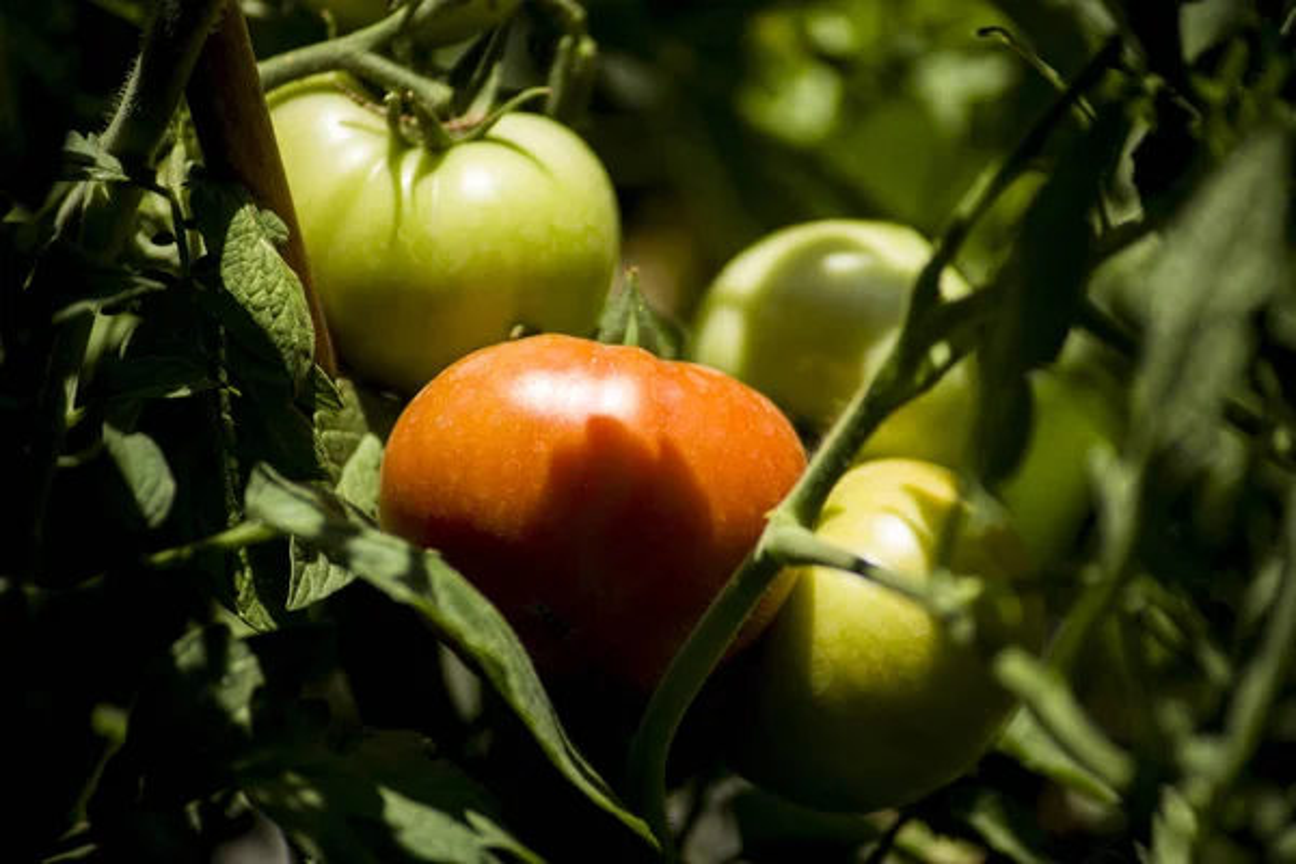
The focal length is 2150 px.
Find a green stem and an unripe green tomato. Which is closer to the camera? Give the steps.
Green stem: pixel (830, 467), depth: about 35.6 cm
Unripe green tomato: pixel (441, 232), depth: about 41.6 cm
Compare the depths: 35.6 < 41.6
Answer: green stem
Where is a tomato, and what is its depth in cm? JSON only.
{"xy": [592, 495], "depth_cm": 38.3}
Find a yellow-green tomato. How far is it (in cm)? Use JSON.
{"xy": [882, 651], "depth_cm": 40.6}
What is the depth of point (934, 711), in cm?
40.5
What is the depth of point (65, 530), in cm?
39.0
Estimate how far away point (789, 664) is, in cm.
41.2
